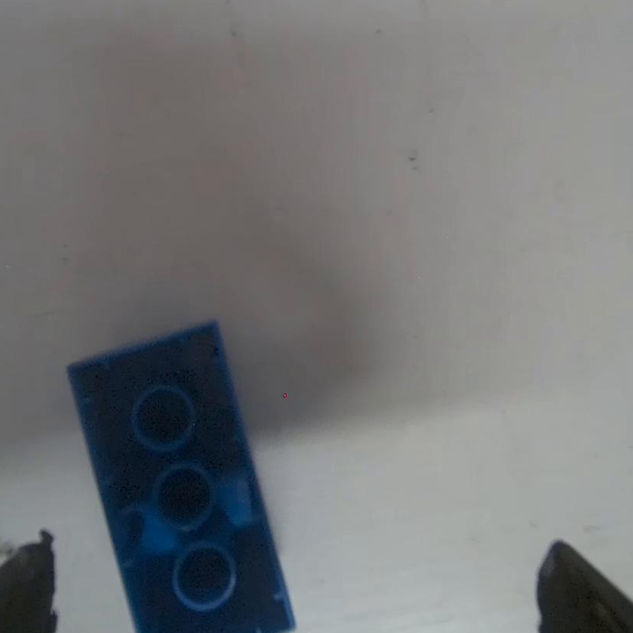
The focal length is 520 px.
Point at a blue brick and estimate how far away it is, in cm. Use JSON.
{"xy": [157, 402], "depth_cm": 11.0}
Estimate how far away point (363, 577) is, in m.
0.134
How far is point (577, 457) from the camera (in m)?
0.142
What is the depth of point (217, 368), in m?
0.111
